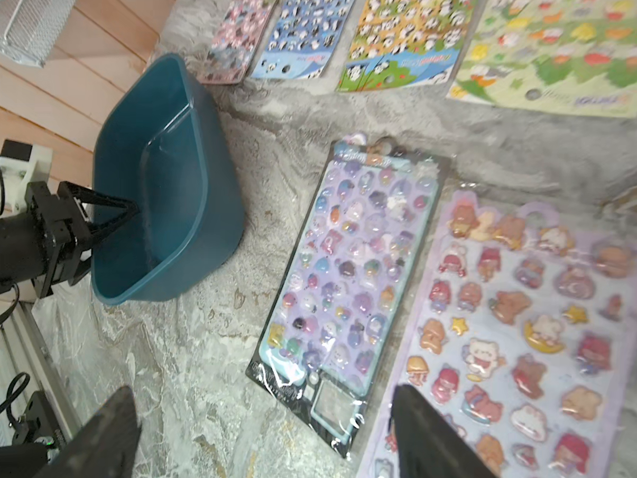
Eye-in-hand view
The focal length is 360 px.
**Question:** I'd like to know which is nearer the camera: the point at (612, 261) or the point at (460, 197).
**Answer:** point at (612, 261)

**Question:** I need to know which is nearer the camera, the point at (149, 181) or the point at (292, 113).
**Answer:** point at (292, 113)

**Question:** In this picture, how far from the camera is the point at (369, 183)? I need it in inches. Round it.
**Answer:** 11

